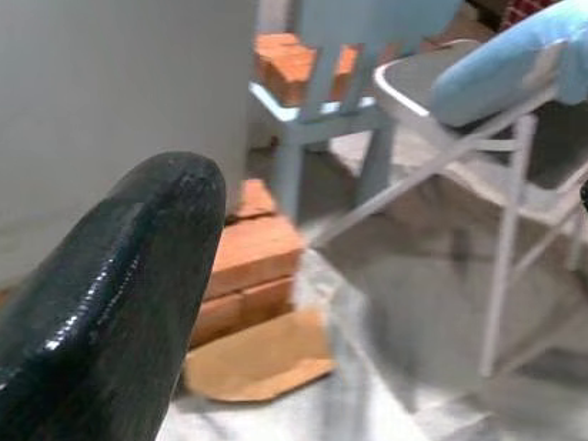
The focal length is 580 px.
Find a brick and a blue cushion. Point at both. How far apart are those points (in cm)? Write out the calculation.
Brick: pixel (259, 250), depth: about 90.1 cm
Blue cushion: pixel (478, 86), depth: about 79.1 cm
Offset across the image: about 40.4 cm
Depth offset = 90.1 - 79.1 = 11.0 cm
Distance = sqrt(offset across the image^2 + depth offset^2) = sqrt(40.4^2 + 11.0^2) = 41.9 cm
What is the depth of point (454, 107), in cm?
84.3
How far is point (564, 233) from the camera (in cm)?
138.5
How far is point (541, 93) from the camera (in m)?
0.761
